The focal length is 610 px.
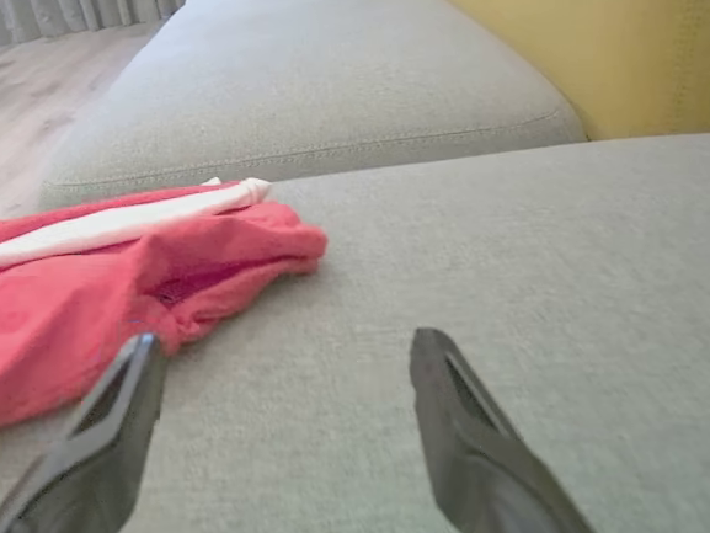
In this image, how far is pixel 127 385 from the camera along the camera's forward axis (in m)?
0.089

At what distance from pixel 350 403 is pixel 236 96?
0.491 meters

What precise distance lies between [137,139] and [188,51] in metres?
0.286

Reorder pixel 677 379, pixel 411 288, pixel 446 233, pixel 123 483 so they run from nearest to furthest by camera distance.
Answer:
pixel 123 483, pixel 677 379, pixel 411 288, pixel 446 233

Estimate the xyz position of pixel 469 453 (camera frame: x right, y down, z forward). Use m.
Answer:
(0.016, 0.026, 0.086)

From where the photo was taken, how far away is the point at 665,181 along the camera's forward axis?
369mm

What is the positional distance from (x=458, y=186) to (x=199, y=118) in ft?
1.095

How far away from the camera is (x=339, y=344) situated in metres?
0.247

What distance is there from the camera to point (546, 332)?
0.249 meters

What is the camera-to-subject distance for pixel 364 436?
0.675 feet

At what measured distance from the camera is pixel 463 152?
58.5 centimetres

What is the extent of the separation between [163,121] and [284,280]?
401 mm

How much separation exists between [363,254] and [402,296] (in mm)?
42

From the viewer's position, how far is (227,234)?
25.8 cm

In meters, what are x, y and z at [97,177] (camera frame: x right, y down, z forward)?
(-0.249, -0.087, 0.568)

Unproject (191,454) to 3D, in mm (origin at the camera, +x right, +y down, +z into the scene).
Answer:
(-56, 65, 201)

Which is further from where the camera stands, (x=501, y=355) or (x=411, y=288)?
(x=411, y=288)

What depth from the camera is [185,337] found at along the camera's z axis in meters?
0.235

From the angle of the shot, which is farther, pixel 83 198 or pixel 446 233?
pixel 83 198

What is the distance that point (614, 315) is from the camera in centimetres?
25.8

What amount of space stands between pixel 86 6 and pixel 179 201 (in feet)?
11.824

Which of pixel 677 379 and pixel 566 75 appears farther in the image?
pixel 566 75

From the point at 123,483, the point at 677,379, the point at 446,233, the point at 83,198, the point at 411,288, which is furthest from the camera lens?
the point at 83,198
